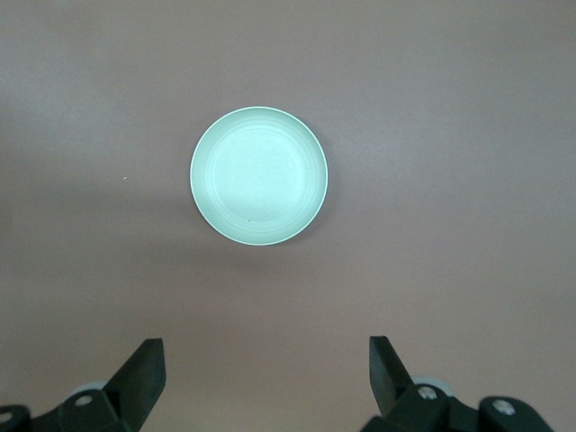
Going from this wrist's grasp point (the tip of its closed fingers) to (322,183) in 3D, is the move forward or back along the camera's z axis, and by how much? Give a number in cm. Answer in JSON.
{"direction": "forward", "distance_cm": 40.9}

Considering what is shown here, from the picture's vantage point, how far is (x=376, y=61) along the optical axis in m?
0.563

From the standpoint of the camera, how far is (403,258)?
0.603 metres

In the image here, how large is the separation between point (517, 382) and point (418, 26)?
0.643 meters

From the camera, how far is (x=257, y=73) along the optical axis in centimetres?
57.0

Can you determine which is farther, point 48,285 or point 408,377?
point 48,285

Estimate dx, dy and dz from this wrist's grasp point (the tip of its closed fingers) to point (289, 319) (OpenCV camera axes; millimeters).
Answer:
(9, 122, 459)

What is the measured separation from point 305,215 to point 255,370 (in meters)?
0.303

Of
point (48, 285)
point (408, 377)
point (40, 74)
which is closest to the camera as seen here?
point (408, 377)

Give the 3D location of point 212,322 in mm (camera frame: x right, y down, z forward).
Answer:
(-139, 190, 628)

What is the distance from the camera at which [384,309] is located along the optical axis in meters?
0.615

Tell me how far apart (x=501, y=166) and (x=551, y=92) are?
0.138 meters

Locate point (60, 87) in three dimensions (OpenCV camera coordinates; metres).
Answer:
(-0.387, -0.219, 0.582)

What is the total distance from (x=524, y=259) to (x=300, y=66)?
0.504 metres

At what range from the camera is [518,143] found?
572 millimetres

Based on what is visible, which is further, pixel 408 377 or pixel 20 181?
pixel 20 181

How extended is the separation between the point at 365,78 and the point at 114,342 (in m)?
0.644

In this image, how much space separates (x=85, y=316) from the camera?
63.3 centimetres

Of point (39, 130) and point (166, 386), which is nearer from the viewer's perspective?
point (39, 130)

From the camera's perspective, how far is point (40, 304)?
0.633 metres

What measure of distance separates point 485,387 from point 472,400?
1.29 inches

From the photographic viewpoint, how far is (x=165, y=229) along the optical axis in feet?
1.997

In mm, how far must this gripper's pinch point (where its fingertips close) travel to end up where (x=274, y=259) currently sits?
446

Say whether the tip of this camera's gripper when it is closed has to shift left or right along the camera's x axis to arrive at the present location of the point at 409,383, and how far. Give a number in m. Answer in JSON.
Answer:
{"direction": "right", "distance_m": 0.050}

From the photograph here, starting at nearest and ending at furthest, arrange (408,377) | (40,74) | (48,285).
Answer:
(408,377)
(40,74)
(48,285)

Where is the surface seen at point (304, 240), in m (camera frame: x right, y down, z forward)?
(0.025, 0.040, 0.604)

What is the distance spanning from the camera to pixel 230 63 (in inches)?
22.43
